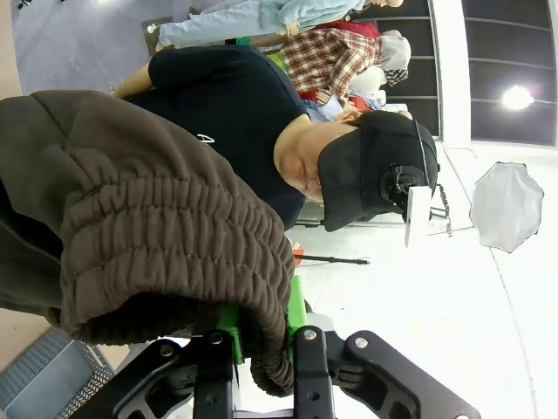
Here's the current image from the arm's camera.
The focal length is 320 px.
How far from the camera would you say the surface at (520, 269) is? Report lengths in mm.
2161 mm.
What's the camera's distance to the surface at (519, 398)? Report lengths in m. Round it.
1.26 m.
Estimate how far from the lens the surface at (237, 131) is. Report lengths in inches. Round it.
22 in.
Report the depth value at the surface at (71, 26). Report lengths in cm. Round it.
130 cm.
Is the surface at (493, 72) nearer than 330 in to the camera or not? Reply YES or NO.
YES.
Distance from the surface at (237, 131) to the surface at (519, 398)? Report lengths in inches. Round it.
82 in.
